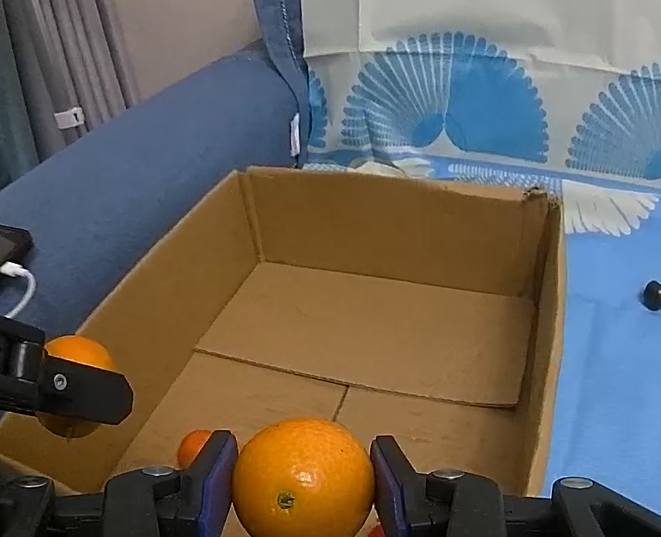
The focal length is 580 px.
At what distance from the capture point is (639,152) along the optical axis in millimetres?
629

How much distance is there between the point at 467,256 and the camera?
48.1cm

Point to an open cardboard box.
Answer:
(542, 328)

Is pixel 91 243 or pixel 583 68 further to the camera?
pixel 583 68

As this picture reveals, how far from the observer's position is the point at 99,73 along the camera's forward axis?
1.011 metres

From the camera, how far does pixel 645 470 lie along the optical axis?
35.0cm

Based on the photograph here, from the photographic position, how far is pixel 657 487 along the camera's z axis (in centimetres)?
33.7

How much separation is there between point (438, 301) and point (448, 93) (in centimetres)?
32.0

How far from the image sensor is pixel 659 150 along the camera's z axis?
2.028 feet

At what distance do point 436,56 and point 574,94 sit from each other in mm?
175

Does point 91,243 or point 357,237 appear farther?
point 357,237

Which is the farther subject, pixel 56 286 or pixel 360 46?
pixel 360 46

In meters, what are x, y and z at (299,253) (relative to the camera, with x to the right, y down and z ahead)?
(-0.029, -0.014, 0.544)

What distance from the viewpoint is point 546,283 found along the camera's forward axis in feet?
1.389

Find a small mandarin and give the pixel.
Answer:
(195, 445)

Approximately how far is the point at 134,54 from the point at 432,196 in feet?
2.862

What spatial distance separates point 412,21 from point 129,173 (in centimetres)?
39.1

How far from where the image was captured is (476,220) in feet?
1.500

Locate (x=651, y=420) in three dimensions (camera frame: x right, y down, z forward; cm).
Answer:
(24.7, 11.1, 38.4)
